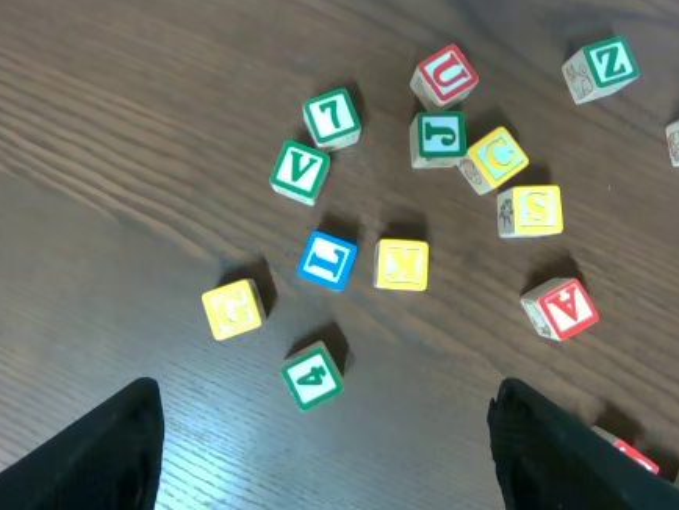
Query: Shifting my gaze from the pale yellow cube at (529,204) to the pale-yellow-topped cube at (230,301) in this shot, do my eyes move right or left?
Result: Left
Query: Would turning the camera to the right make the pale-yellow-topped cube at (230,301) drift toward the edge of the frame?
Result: Yes
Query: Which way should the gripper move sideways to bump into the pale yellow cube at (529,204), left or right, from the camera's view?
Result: Right
